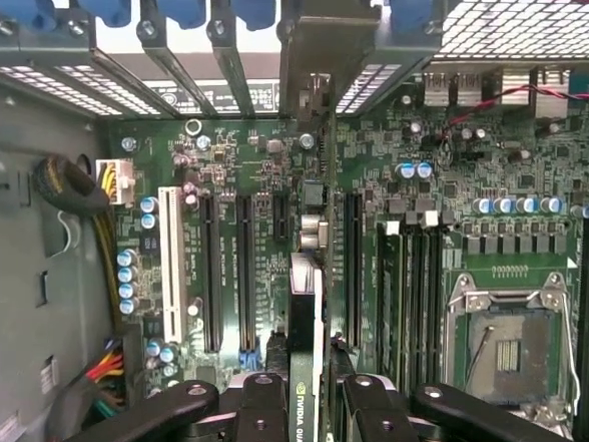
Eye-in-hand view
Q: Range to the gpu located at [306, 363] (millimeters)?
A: 129 millimeters
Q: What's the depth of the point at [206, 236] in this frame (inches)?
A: 8.8 inches
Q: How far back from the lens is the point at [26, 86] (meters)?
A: 0.147 meters
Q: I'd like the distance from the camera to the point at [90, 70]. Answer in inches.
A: 5.2 inches
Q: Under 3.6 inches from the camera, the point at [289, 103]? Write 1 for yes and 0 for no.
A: 0
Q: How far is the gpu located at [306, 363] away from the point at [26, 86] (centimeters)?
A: 14.4 centimeters
